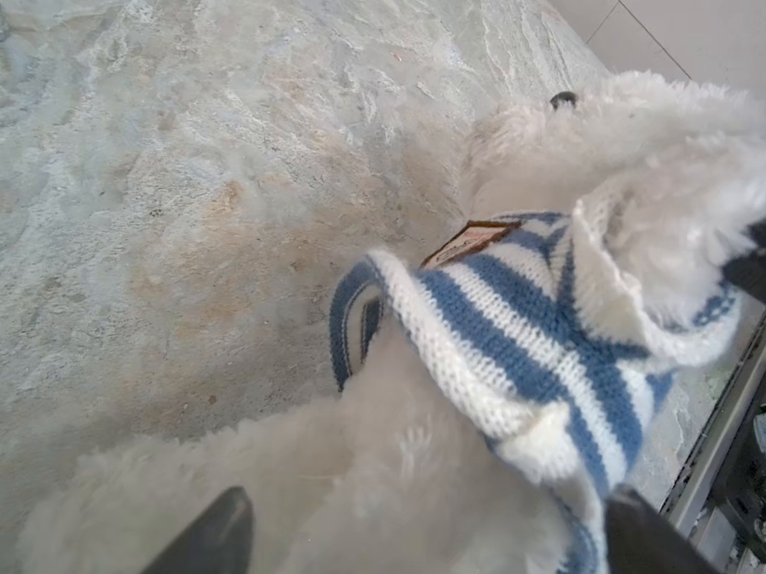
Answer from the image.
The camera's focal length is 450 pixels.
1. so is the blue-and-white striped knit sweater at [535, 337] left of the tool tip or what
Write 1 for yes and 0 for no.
0
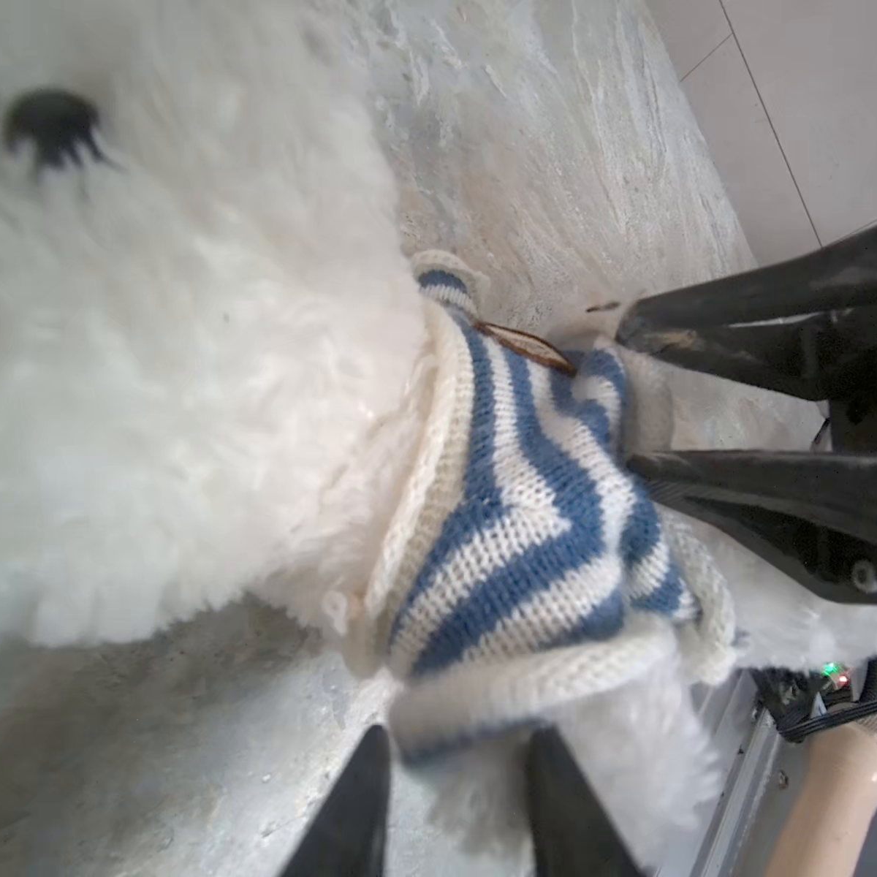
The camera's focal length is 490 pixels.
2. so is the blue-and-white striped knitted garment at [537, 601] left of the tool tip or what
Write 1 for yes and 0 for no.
0
